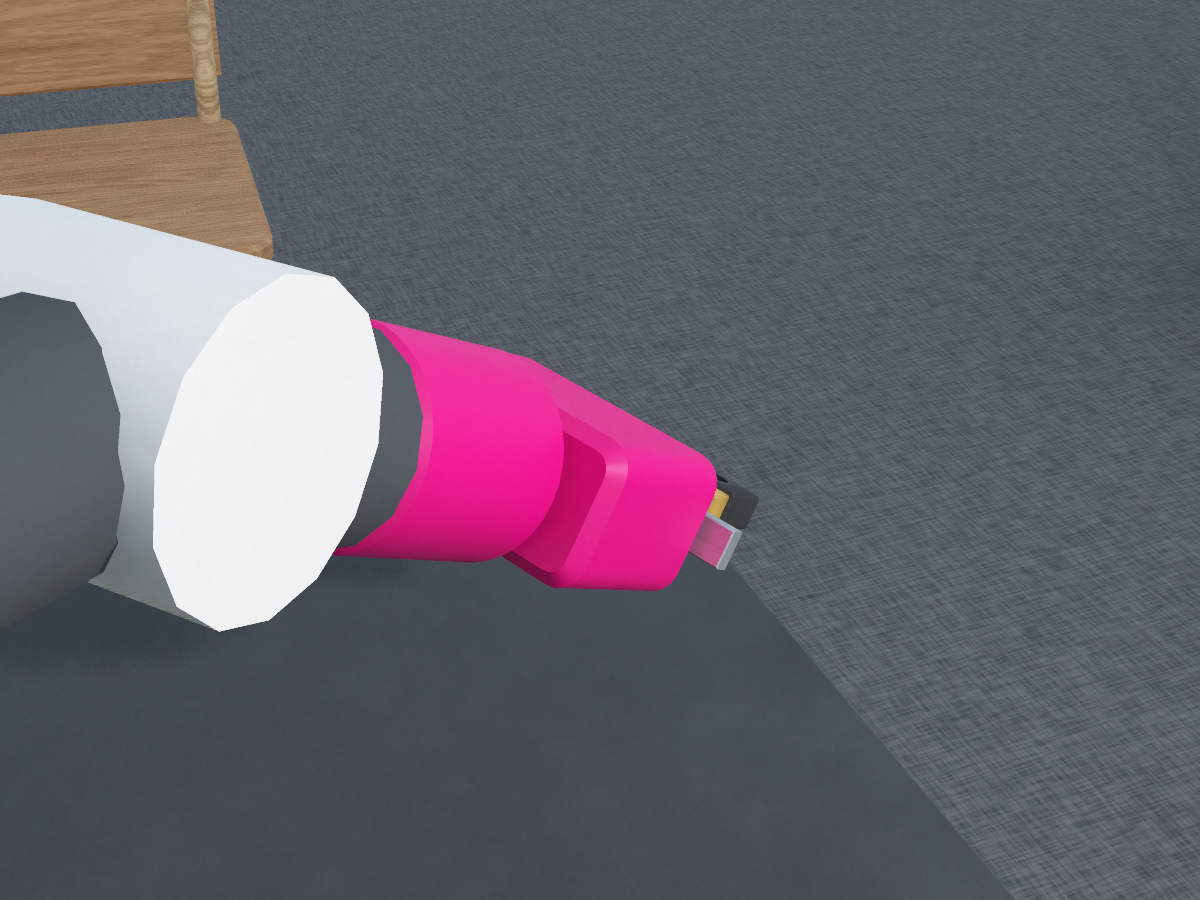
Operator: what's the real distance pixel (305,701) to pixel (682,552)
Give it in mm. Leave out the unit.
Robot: 231
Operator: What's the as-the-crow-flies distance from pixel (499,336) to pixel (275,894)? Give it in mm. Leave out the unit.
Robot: 2092
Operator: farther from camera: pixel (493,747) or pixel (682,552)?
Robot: pixel (493,747)
